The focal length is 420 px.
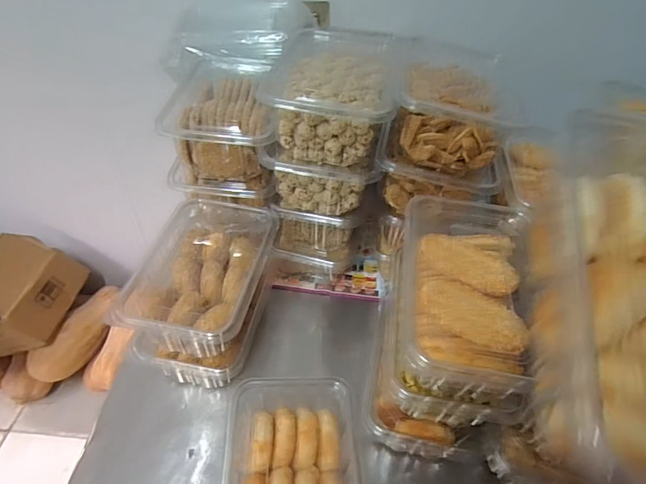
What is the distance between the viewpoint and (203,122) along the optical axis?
57.8 cm

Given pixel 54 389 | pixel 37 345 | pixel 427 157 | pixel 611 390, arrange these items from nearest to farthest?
pixel 611 390
pixel 427 157
pixel 37 345
pixel 54 389

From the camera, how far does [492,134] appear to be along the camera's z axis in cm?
47.8

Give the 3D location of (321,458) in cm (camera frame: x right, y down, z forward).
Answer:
(-0.2, 23.8, 45.9)

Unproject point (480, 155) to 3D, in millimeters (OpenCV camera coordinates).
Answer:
(187, -103, 498)

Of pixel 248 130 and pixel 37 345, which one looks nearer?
pixel 248 130

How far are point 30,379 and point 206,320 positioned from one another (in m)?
1.105

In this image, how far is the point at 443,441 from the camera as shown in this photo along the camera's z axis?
479 millimetres

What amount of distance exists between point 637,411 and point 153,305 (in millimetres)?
445

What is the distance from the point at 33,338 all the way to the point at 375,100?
1.142 metres

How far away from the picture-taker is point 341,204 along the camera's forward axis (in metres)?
0.560

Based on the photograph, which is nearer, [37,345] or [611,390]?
[611,390]

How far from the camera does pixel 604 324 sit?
210 mm

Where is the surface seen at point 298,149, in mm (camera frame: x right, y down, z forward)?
(-30, -114, 513)

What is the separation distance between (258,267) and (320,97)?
219 millimetres

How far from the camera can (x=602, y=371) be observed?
19.5 centimetres

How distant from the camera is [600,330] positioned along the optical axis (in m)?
0.209

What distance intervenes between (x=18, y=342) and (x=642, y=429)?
4.398 ft

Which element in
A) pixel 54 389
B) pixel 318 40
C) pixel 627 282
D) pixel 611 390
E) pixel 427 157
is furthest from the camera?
pixel 54 389

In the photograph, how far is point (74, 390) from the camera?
1.330 metres

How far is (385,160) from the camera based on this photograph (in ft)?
1.692

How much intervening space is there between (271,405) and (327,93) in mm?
379
